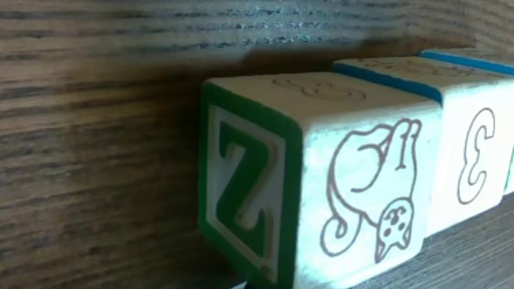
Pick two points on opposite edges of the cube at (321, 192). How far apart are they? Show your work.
Real span ≈ 4.0 cm
Edges: (199, 189), (430, 195)
Span in the image = √((430 − 199)² + (195 − 189)²) = 231 px
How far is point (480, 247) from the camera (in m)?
0.168
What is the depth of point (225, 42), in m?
0.080
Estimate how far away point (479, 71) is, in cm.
9.4
